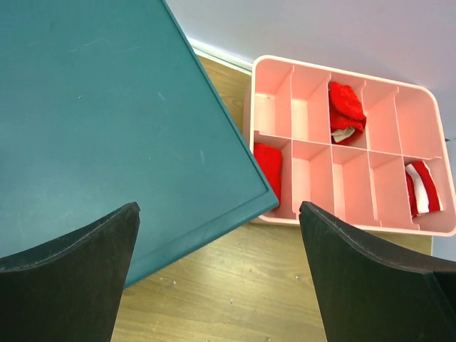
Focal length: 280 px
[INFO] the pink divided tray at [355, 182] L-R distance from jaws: right: 20cm
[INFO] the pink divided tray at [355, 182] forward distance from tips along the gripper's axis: 18cm
